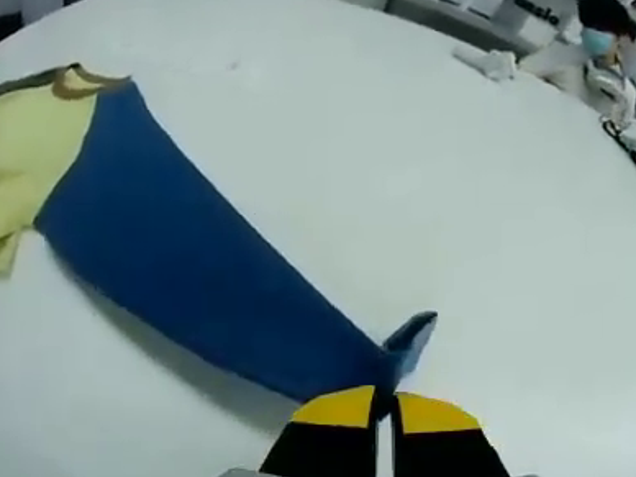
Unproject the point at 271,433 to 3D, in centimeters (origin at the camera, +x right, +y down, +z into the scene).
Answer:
(-2.8, 9.9, 15.7)

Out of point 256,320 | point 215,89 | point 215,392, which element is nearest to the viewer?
point 215,392

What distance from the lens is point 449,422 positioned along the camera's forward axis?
7.8cm

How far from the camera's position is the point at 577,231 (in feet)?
1.016

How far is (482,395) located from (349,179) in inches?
7.85

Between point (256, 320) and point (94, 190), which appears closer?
point (256, 320)

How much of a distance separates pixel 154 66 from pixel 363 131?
11.38 inches

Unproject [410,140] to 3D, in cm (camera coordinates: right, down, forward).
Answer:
(9.8, -10.6, 35.3)

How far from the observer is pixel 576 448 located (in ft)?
0.511

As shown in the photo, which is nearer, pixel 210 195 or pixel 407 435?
pixel 407 435

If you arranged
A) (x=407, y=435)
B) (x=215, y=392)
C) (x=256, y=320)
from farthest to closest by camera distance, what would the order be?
(x=256, y=320) > (x=215, y=392) > (x=407, y=435)

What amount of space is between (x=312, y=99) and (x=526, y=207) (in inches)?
10.48

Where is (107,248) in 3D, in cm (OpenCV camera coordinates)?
(-14.3, 0.7, 20.3)

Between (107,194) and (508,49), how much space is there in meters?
2.556

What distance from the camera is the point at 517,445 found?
16.0 cm

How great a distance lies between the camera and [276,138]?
312 millimetres

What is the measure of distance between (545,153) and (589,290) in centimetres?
25.2

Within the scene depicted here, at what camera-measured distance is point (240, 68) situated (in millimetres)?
400

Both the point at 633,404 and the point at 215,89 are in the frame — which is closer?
the point at 633,404

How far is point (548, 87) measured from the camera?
2.319 feet

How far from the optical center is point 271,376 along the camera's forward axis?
17.0 centimetres

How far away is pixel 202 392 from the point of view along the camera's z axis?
6.50 inches

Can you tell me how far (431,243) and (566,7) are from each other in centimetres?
264.3
